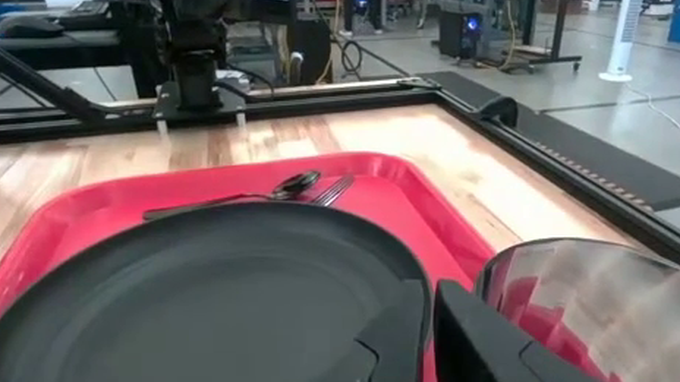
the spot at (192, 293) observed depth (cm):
33.9
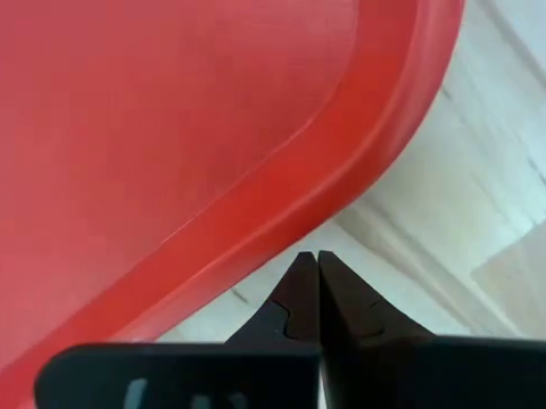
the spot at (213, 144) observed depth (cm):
12.0
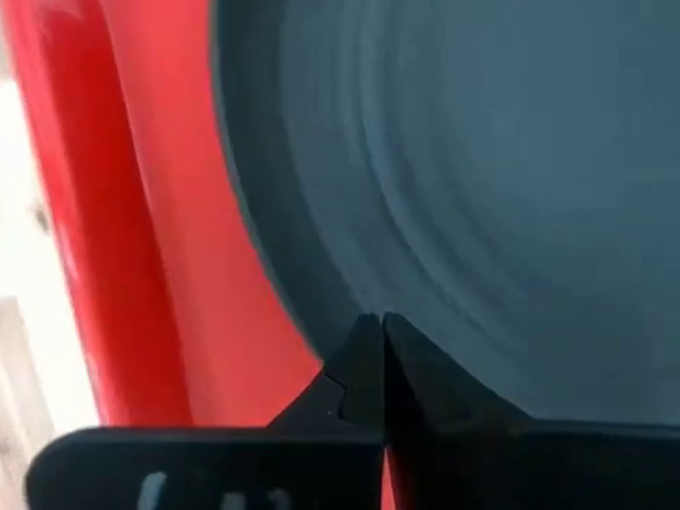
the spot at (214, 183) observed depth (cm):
15.1
